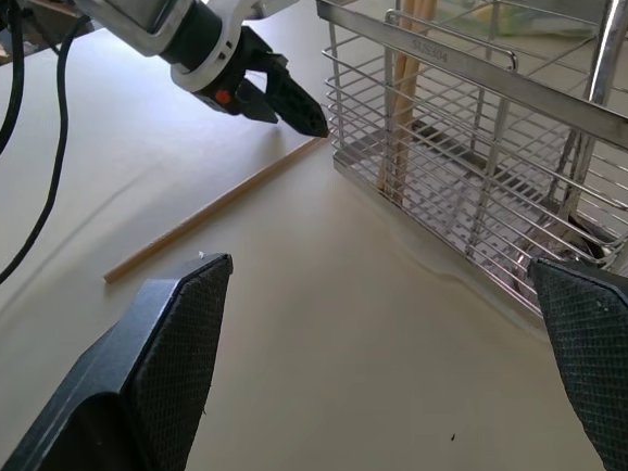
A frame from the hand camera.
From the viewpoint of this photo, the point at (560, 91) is 0.155 meters away.
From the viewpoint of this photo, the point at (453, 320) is 0.251 meters away.
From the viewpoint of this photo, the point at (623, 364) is 0.068 meters away.
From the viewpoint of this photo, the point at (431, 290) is 0.268 meters away.
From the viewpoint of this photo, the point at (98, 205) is 0.363 meters away.
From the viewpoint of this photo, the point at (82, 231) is 0.341 meters away.
